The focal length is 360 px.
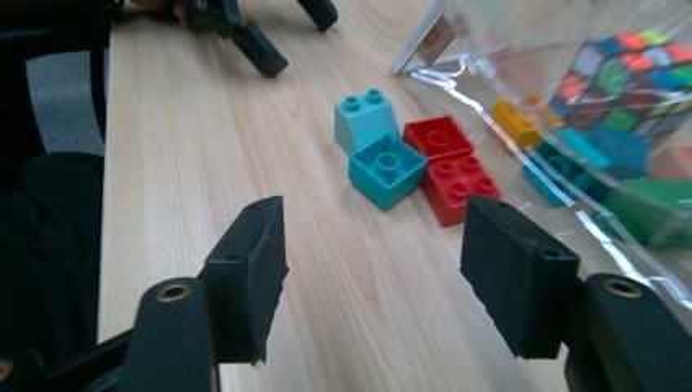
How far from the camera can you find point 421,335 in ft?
0.528

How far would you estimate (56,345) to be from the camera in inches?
7.10

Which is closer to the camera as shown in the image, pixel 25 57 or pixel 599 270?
pixel 599 270

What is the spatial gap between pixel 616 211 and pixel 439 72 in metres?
0.162

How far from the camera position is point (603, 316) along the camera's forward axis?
0.202 feet

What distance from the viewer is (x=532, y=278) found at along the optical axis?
0.243 feet

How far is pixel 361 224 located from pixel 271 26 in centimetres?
23.3

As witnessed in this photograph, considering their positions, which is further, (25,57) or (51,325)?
(25,57)

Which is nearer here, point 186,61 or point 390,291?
point 390,291

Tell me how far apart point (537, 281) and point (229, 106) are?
0.236m

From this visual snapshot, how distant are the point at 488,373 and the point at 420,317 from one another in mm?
36

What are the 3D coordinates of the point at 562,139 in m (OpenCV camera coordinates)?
(0.121, -0.032, 0.197)

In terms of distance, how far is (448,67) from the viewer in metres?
0.292

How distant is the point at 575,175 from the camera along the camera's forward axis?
0.644ft

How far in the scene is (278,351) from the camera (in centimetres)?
15.5

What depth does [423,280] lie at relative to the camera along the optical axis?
0.178 metres

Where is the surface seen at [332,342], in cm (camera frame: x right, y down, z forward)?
(-0.6, 6.5, 15.8)
